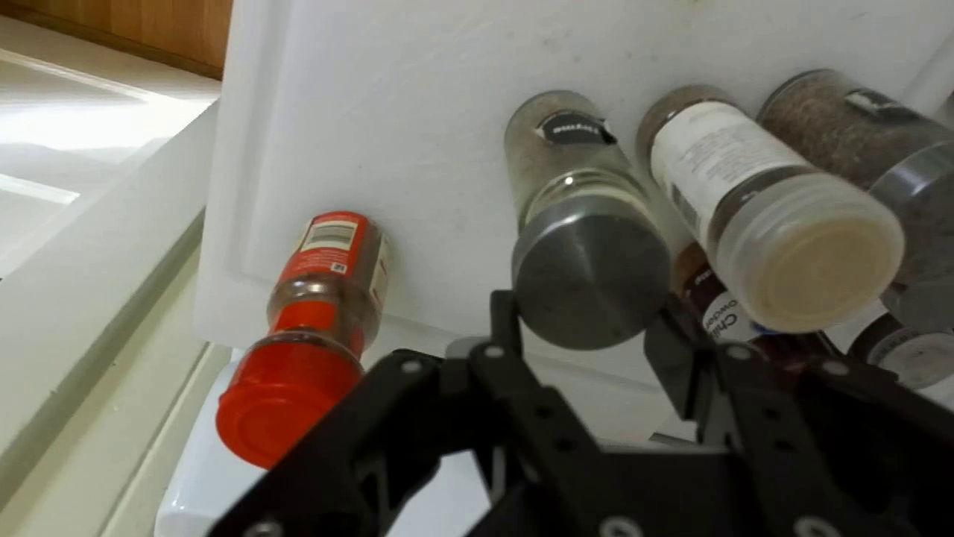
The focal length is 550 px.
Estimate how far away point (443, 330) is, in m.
0.30
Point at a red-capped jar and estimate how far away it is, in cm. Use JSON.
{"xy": [299, 371], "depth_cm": 16.9}
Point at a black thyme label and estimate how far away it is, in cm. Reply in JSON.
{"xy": [568, 127], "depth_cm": 19.0}
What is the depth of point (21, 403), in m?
0.35
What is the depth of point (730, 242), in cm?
16.0
